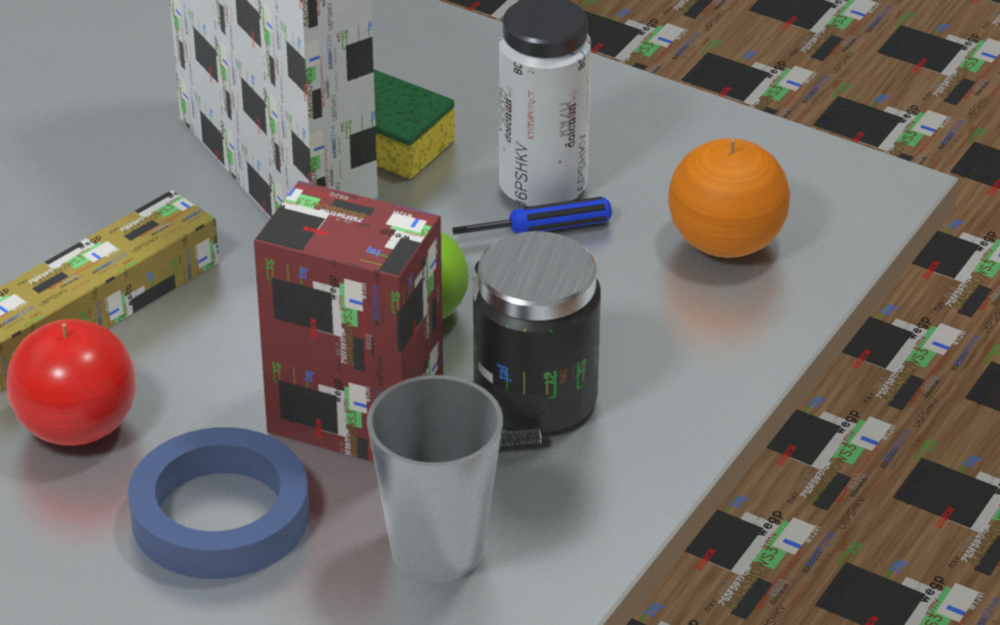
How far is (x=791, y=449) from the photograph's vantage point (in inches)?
116.48

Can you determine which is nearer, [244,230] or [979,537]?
[244,230]

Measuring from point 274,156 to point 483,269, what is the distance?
0.762 ft

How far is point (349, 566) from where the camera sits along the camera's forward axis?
1.698 metres

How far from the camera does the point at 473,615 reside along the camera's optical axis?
1.667m

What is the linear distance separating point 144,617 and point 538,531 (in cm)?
24.3

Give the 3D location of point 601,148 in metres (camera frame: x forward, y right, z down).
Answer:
(2.019, 0.073, -0.116)

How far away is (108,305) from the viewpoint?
1856 millimetres

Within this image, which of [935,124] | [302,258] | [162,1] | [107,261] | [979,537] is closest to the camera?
[302,258]

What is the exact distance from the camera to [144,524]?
1691 mm

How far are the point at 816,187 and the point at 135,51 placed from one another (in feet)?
1.704

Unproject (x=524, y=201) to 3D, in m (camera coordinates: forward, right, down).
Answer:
(1.959, 0.017, -0.076)

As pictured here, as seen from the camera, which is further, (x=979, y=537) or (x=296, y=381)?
(x=979, y=537)

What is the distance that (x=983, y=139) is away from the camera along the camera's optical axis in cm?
337.7

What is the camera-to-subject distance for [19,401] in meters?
1.743

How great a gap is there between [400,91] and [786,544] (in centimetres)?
99.2

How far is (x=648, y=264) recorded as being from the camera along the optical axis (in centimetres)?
191.9

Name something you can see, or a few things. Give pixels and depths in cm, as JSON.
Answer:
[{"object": "jar", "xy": [544, 101], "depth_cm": 190.1}, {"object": "box", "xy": [344, 311], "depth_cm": 169.6}]
